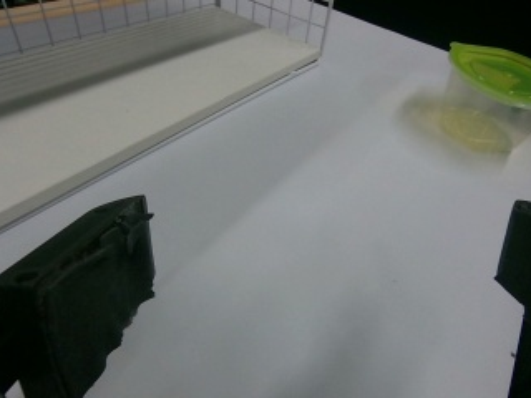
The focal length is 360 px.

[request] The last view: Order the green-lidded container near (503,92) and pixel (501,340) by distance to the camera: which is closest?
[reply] Pixel (501,340)
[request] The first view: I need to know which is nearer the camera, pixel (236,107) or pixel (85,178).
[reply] Pixel (85,178)
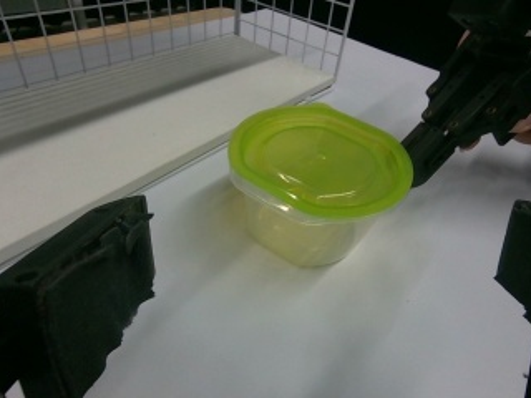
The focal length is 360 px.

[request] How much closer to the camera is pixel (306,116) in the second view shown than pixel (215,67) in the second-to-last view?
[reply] 97 millimeters
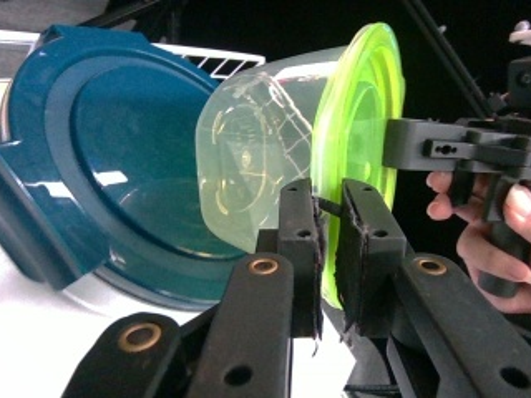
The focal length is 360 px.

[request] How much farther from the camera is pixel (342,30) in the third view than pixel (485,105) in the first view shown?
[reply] 768 millimeters
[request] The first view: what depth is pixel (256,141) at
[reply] 283 millimeters
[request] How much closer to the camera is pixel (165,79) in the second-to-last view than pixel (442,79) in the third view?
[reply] 621 millimeters
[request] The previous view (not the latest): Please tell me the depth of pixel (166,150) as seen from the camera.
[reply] 274 millimeters
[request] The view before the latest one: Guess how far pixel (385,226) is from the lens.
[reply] 254 millimeters
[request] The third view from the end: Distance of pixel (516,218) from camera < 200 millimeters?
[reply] Yes
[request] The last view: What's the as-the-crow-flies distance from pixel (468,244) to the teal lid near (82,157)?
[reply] 228 millimeters
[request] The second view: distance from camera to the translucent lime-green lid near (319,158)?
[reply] 225 millimeters
